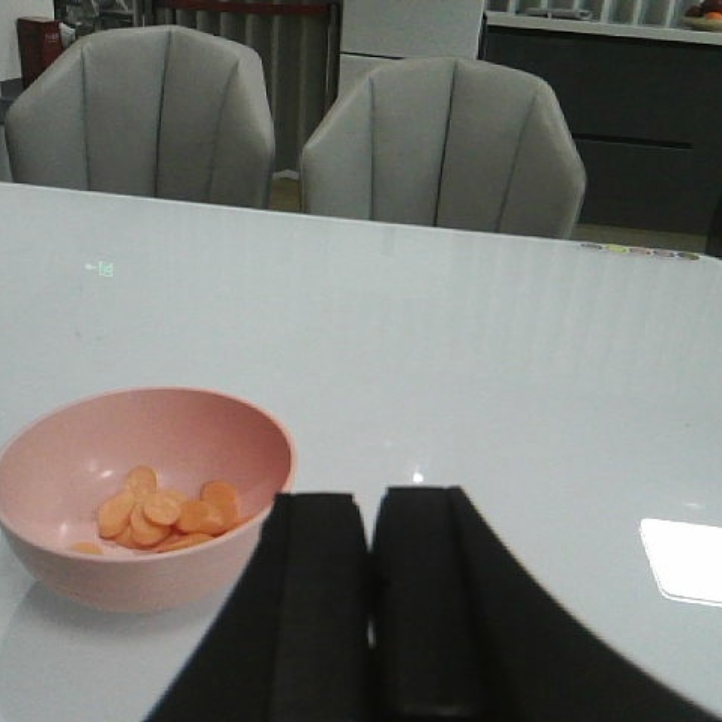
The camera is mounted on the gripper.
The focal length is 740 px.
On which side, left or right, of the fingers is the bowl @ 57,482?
left

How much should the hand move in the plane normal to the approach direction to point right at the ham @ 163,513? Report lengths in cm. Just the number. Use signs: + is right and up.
-9.7, -13.4

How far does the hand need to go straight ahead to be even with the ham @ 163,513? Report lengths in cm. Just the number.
21.1

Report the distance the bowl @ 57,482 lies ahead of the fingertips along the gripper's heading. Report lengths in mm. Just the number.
212

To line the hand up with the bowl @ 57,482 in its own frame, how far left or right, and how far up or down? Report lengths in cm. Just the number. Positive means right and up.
-14.6, -11.7

